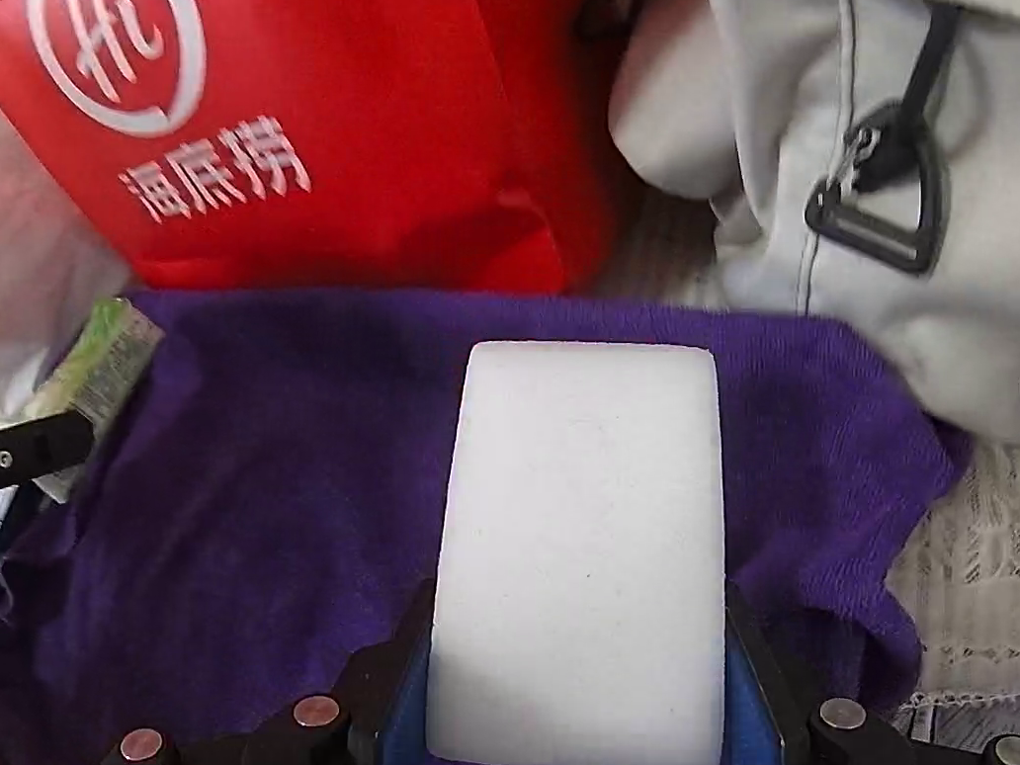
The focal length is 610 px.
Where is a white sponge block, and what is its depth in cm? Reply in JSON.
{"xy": [580, 595], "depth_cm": 9.9}
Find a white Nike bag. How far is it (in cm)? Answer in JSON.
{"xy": [1003, 77], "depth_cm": 8.5}
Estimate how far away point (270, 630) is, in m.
0.17
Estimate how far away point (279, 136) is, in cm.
14.3
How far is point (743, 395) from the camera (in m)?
0.14
